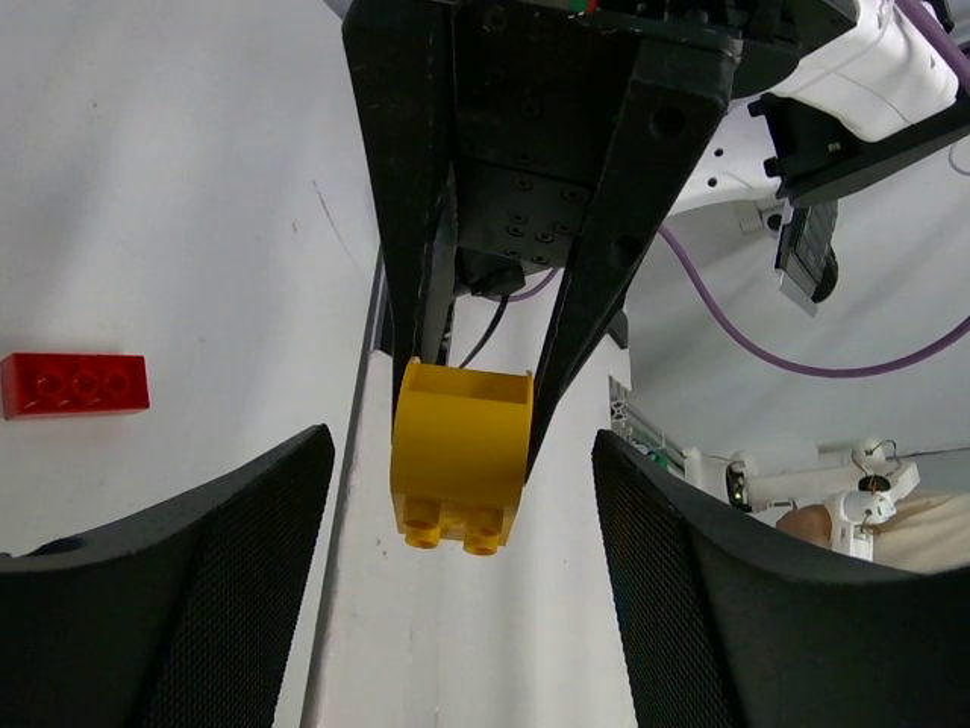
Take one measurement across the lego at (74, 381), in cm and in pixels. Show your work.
Actual span ≈ 3.3 cm
Endpoints: (73, 354), (76, 415)
Apparent span = sqrt((76 - 73)^2 + (415 - 354)^2) = 61 px
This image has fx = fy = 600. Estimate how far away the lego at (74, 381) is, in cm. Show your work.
Depth = focal length * actual span / apparent span = 600 * 3.3 / 61 = 32.5 cm
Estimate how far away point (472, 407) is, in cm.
14.1
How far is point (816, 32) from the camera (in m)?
0.224
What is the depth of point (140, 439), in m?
0.351
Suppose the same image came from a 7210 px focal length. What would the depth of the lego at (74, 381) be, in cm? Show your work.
Depth = focal length * actual span / apparent span = 7210 * 3.3 / 61 = 390.0 cm
